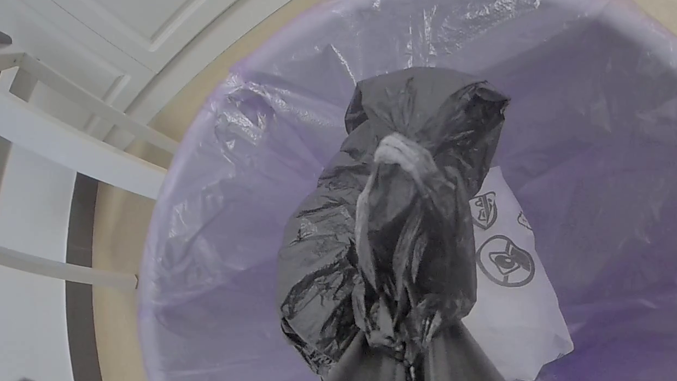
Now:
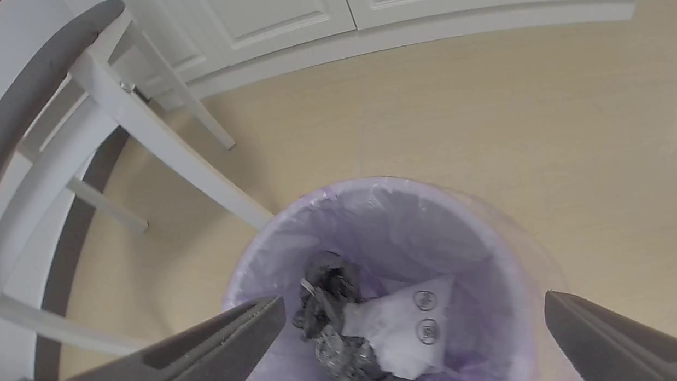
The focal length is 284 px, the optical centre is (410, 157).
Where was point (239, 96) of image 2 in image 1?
[180, 101]
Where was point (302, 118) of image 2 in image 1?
hidden
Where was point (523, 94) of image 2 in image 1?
out of view
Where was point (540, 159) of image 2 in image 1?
hidden
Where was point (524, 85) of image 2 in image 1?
out of view
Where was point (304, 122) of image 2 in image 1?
hidden
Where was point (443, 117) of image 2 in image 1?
hidden
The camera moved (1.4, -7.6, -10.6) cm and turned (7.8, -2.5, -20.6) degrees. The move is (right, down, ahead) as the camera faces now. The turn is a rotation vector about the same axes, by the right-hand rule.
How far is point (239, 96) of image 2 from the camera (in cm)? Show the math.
Match in image 1: (180, 101)
Lens distortion: too large to triangulate
Depth ≈ 78.0 cm
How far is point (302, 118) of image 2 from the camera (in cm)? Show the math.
Match in image 1: hidden, so can't triangulate
Depth ≈ 65.9 cm
